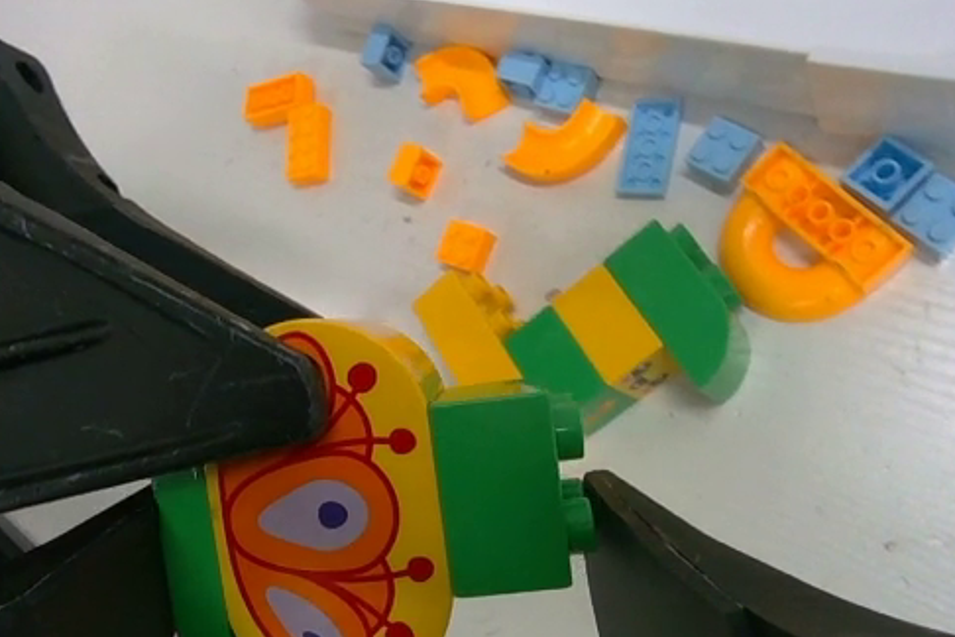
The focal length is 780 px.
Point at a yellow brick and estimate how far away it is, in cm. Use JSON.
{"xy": [621, 347], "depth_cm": 21.7}
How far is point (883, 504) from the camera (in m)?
0.206
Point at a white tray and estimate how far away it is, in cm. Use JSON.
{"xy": [867, 22], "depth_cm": 22.0}
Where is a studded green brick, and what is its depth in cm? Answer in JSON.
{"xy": [513, 514], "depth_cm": 12.0}
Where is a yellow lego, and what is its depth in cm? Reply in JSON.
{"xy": [464, 315], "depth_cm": 24.6}
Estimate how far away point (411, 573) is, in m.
0.123
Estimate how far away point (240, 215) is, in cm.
35.1
